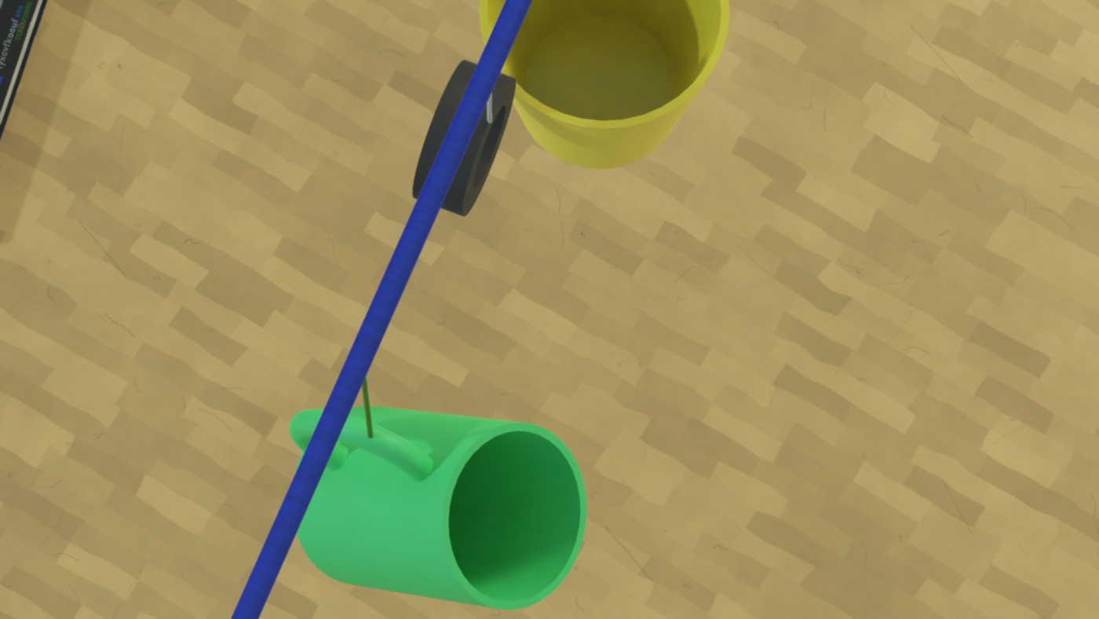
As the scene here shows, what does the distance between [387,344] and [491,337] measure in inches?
1.84

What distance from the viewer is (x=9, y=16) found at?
1885 mm

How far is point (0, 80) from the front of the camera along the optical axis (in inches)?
73.87

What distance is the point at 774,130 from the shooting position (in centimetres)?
189.2

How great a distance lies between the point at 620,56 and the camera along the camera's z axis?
1.596 metres

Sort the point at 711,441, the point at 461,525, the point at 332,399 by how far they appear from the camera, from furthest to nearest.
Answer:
1. the point at 711,441
2. the point at 461,525
3. the point at 332,399

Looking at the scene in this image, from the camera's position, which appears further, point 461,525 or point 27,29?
point 27,29

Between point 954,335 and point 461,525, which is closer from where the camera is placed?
point 461,525

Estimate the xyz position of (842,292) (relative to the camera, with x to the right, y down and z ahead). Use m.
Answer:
(0.131, -0.008, 1.870)

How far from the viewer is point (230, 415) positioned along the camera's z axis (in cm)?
185.0

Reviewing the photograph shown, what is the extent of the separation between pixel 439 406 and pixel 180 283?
12.9cm

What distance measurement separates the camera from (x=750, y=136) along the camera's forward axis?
189.1 centimetres

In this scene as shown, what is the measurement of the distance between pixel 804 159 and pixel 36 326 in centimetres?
35.3

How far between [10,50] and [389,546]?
46.6cm

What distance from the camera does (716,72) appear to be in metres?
1.900

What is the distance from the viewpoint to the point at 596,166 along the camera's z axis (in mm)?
1582

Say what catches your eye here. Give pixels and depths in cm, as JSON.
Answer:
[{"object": "mug", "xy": [407, 498], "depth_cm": 149.2}]

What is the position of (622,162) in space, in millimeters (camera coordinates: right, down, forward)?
(27, -56, 1578)
